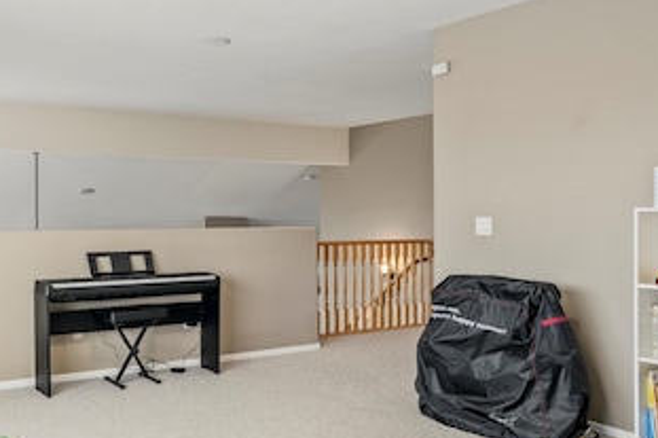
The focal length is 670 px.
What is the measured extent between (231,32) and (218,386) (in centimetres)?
242

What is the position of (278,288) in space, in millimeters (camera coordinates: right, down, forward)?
(-461, 603, 5849)

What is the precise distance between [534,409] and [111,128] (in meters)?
4.89

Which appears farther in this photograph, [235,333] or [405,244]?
[405,244]

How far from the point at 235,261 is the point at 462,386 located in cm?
231

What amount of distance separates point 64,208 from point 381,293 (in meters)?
3.64

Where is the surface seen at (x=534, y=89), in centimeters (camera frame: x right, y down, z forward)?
(112, -73, 405)

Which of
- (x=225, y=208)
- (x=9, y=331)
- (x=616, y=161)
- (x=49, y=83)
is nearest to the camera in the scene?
(x=616, y=161)

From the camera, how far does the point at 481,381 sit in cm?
384

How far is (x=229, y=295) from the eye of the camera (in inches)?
218

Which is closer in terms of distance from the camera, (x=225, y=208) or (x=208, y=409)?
(x=208, y=409)

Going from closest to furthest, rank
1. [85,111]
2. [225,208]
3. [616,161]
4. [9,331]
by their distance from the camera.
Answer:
[616,161], [9,331], [85,111], [225,208]

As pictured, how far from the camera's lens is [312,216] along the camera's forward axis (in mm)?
10055

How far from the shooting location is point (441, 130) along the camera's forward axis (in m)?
4.51

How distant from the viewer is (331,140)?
8.56 m

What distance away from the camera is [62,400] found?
4187 millimetres

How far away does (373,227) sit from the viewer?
9636 millimetres

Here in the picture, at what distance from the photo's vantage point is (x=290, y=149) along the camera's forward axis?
8146 mm

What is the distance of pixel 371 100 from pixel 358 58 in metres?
1.73

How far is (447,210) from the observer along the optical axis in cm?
451

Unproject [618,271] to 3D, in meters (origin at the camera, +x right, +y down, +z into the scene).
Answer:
(1.44, 0.27, 3.76)

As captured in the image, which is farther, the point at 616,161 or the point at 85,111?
the point at 85,111

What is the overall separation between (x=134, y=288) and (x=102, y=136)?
103 inches
